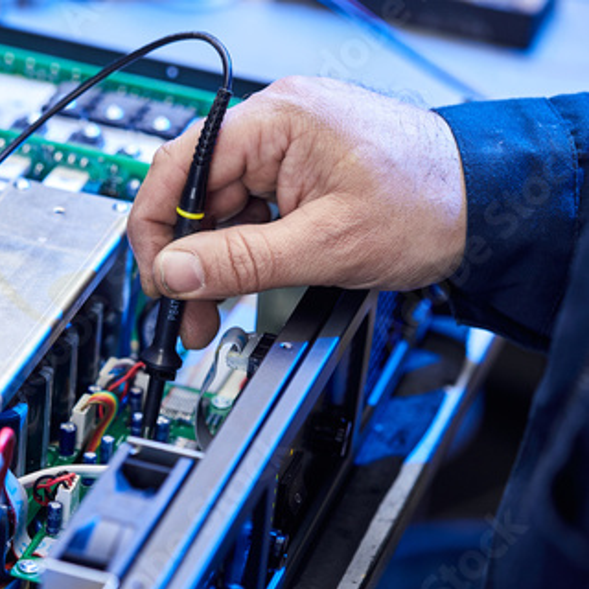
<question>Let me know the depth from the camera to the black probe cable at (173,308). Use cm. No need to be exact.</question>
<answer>Approx. 66 centimeters</answer>
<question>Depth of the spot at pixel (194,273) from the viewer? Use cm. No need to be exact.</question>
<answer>Approx. 64 centimeters</answer>
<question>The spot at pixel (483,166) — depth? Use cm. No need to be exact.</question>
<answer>Approx. 65 centimeters</answer>
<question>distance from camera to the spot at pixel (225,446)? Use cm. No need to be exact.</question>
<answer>Approx. 57 centimeters</answer>
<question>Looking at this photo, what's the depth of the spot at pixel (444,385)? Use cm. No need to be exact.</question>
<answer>Approx. 78 centimeters</answer>
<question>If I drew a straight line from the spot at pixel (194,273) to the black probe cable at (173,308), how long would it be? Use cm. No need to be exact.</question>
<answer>Approx. 2 centimeters</answer>
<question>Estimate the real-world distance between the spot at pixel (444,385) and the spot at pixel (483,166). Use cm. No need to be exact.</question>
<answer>Approx. 15 centimeters</answer>
